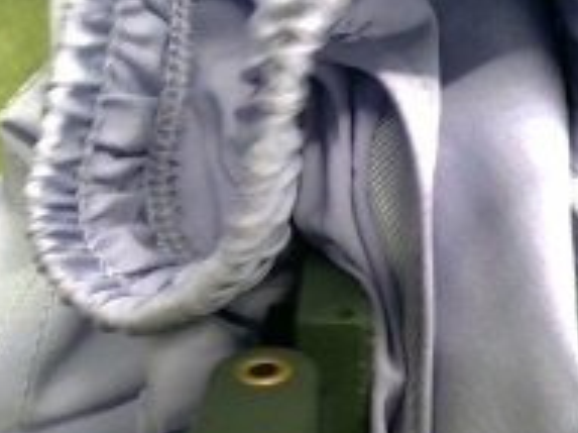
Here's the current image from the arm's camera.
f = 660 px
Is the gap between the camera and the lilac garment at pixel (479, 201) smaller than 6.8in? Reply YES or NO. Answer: YES
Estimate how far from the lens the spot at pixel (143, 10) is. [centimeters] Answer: about 10.0cm
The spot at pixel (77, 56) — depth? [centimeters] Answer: about 9.9cm
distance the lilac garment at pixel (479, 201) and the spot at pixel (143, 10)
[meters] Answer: about 0.056m
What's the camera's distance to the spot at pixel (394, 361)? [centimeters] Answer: about 8.1cm
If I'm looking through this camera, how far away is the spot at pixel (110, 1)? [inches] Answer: about 3.9in
